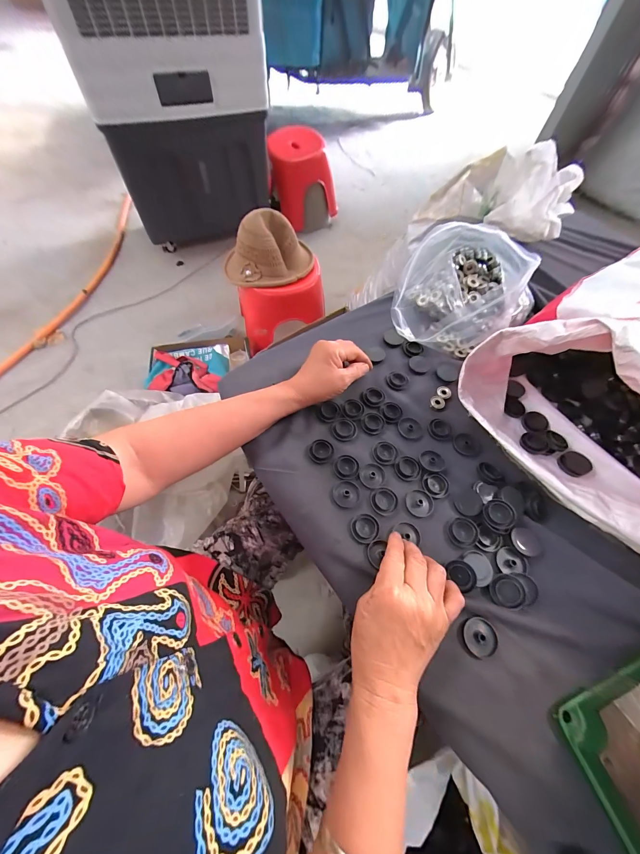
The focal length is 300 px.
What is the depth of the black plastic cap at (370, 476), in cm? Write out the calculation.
Opposite edges: (358, 476), (384, 476)
Actual size ≈ 3.3 cm
Size in pixels = 384 - 358 = 26 px
Depth = focal length * actual size / size in pixels = 300 * 3.3 / 26 = 38.1 cm
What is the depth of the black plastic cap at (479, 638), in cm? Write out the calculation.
Opposite edges: (479, 616), (479, 659)
Actual size ≈ 4.3 cm
Size in pixels = 659 - 616 = 43 px
Depth = focal length * actual size / size in pixels = 300 * 4.3 / 43 = 30.0 cm
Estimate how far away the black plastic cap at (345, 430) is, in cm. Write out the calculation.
Opposite edges: (331, 430), (356, 430)
Actual size ≈ 3.5 cm
Size in pixels = 356 - 331 = 25 px
Depth = focal length * actual size / size in pixels = 300 * 3.5 / 25 = 42.0 cm
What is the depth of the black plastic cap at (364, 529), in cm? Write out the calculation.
Opposite edges: (365, 514), (365, 544)
Actual size ≈ 3.5 cm
Size in pixels = 544 - 514 = 30 px
Depth = focal length * actual size / size in pixels = 300 * 3.5 / 30 = 35.0 cm
